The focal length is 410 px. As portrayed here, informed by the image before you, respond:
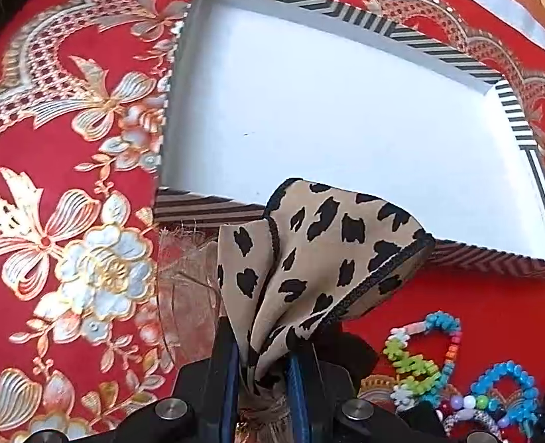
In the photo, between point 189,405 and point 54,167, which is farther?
point 54,167

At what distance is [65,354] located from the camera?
0.17 m

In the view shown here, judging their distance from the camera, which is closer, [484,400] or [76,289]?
[76,289]

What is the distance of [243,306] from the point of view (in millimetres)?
112

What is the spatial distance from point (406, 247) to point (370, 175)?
0.663ft

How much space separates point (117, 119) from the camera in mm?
241

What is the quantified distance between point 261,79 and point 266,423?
0.799 feet

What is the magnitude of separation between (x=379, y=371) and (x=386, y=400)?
18 mm

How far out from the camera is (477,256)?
250mm

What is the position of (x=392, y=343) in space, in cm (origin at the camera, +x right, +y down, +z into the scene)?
(6.9, 7.0, 22.2)

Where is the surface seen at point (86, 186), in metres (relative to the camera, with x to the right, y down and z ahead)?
(-0.105, -0.021, 0.215)

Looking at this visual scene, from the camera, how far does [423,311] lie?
24.8 cm

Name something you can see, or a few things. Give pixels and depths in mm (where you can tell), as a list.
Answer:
- leopard-print bow hair tie (319, 258)
- striped box (397, 34): 349 mm

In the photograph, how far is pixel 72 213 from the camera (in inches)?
8.07

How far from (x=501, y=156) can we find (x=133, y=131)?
13.27 inches

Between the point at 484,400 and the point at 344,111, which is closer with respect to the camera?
the point at 484,400

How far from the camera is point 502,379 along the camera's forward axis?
0.801 feet

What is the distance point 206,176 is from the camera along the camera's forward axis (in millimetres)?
238
